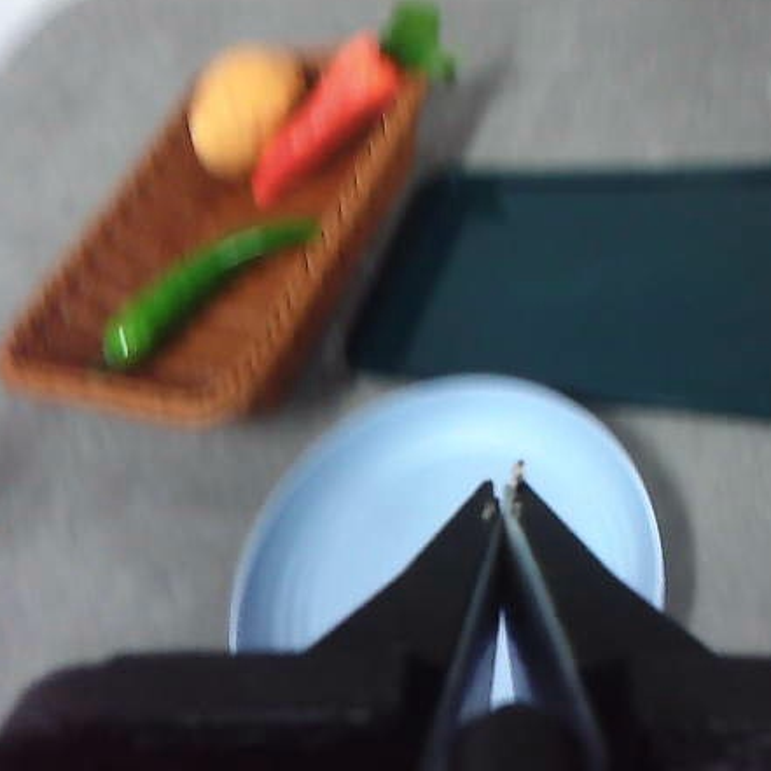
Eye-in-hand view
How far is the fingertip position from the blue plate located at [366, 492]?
Approx. 0.293 m
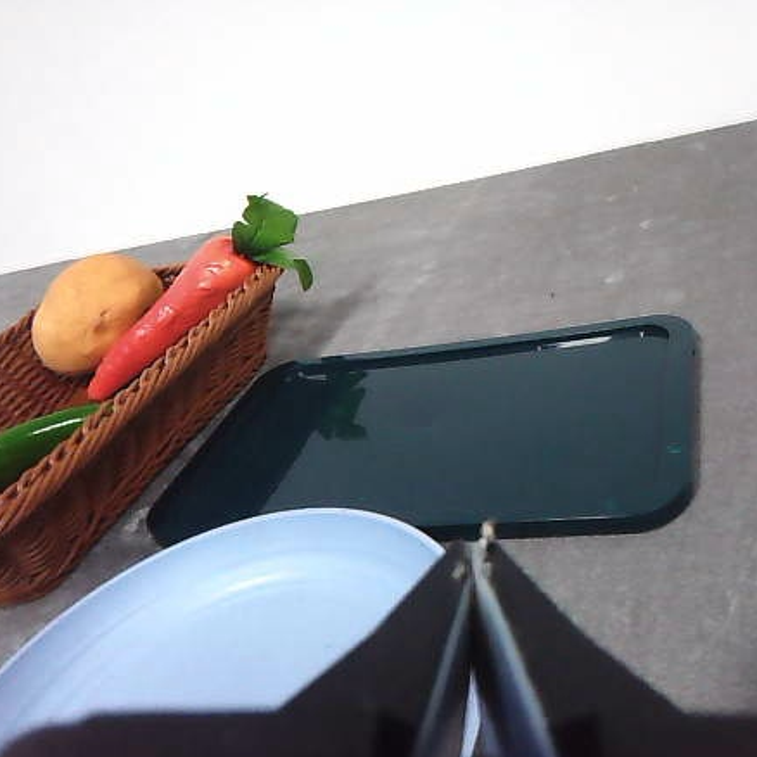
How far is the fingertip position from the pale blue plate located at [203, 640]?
Approx. 0.221 m
